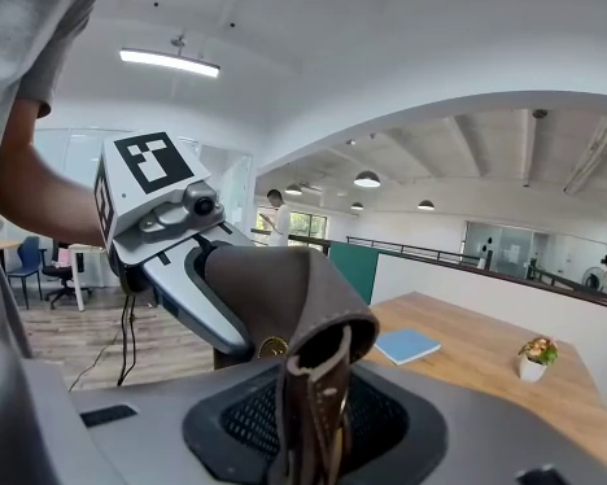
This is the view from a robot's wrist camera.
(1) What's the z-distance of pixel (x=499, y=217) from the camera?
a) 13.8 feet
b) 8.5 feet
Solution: a
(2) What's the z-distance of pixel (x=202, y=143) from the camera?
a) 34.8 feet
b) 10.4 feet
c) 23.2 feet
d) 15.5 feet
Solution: b
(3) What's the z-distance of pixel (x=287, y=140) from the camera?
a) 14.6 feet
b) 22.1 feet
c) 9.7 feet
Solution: c
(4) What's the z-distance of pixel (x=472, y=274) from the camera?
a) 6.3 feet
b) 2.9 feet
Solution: b
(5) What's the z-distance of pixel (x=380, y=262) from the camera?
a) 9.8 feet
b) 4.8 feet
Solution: b
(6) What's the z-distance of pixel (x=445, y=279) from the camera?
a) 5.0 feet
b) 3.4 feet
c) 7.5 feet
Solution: b
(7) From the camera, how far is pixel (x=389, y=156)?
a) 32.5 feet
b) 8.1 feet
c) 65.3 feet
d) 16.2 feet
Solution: d
